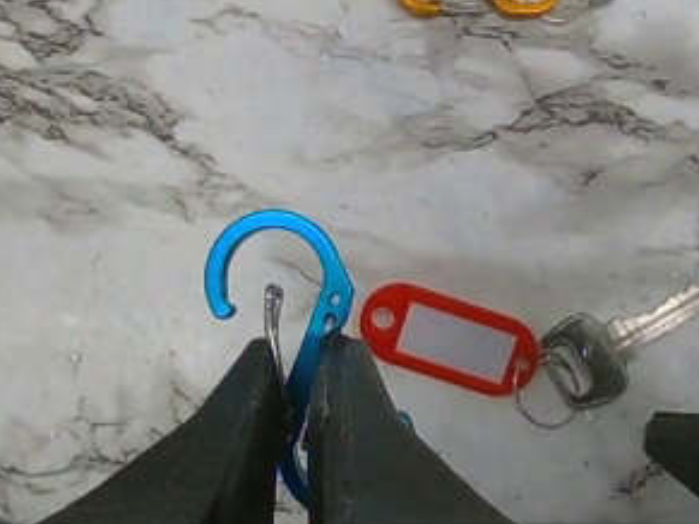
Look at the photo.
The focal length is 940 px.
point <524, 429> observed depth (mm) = 255
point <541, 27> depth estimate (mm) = 278
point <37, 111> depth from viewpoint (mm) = 263
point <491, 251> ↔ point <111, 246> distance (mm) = 105
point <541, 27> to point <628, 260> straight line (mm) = 73
